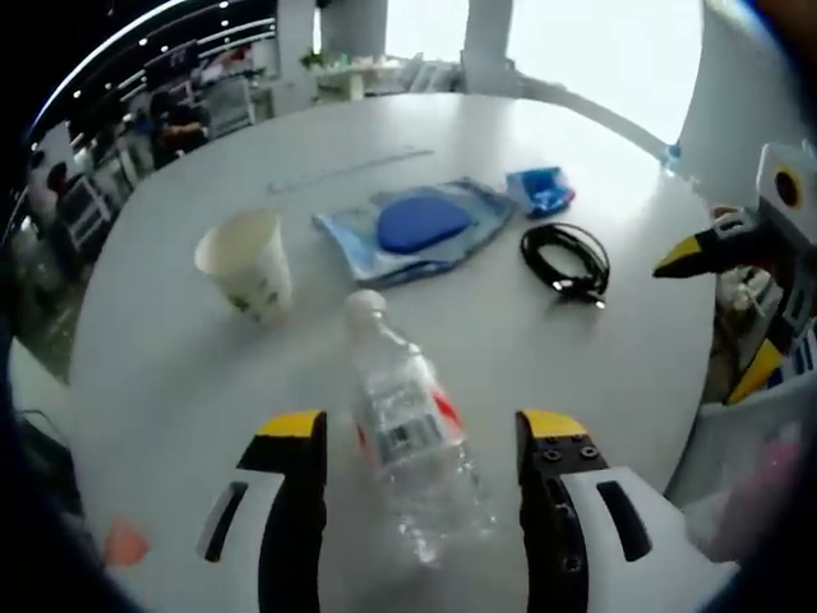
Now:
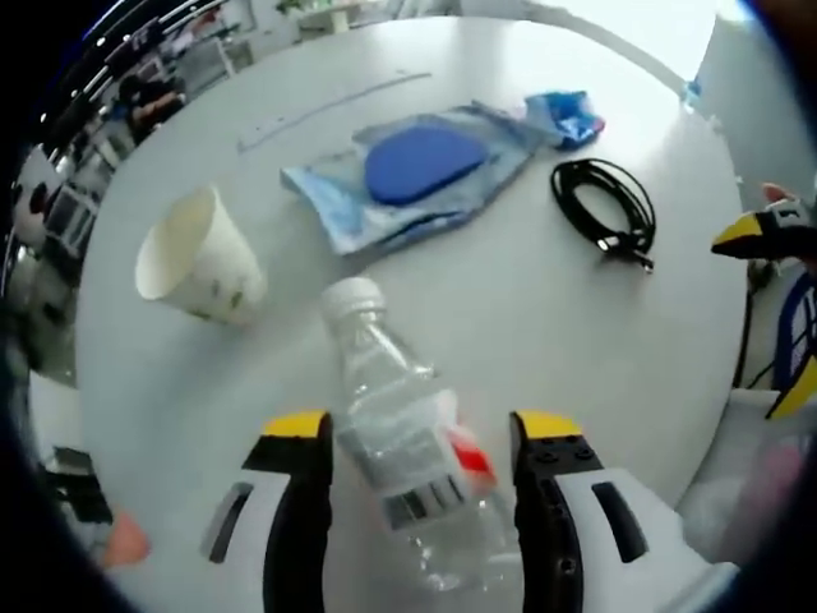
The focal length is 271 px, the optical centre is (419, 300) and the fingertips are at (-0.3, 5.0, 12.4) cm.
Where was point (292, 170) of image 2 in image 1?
[322, 216]
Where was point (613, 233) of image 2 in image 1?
[568, 277]
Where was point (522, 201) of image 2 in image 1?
[496, 256]
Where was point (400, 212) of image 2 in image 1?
[402, 257]
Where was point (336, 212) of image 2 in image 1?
[354, 250]
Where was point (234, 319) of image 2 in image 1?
[266, 315]
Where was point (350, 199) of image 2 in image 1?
[365, 243]
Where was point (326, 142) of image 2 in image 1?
[345, 199]
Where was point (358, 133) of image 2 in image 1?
[372, 196]
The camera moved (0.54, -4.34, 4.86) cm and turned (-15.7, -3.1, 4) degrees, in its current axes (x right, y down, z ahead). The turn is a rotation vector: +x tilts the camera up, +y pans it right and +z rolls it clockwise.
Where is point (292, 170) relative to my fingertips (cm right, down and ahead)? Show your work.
Match in image 1: (322, 216)
Lens distortion: too large to triangulate
Depth ≈ 17.7 cm
Right of the camera ≈ -9.8 cm
Down from the camera ≈ -10.1 cm
From the fingertips = (right, down, depth) - fingertips = (-9.8, -10.1, 17.7) - (-0.3, 5.0, 12.4) = (-9.5, -15.1, 5.3) cm
Is that point where the fingertips would close? no
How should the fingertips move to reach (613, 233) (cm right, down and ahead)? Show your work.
Match in image 1: (568, 277)
Lens distortion: too large to triangulate
Depth ≈ 16.7 cm
Right of the camera ≈ 15.2 cm
Down from the camera ≈ -5.3 cm
From the fingertips = (right, down, depth) - fingertips = (15.2, -5.3, 16.7) - (-0.3, 5.0, 12.4) = (15.5, -10.3, 4.3) cm
Is that point where the fingertips would close? no
